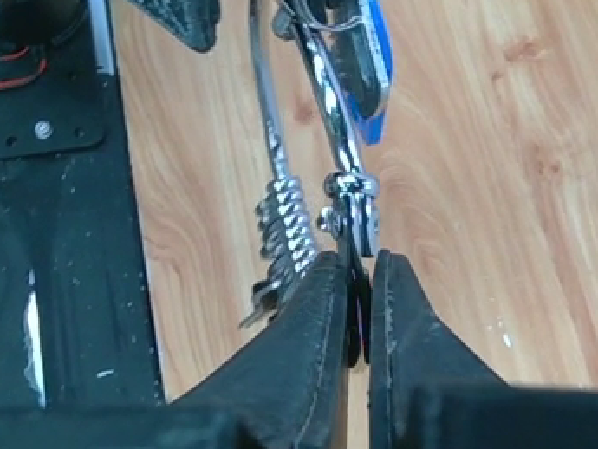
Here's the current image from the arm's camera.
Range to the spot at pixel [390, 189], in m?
0.488 m
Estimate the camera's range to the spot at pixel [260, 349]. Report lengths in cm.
9.7 cm
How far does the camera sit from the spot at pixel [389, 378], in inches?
3.3 in
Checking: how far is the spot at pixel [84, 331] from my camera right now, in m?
0.446 m
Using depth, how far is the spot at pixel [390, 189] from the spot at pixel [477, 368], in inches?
15.9 in
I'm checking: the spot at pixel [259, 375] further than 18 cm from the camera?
No
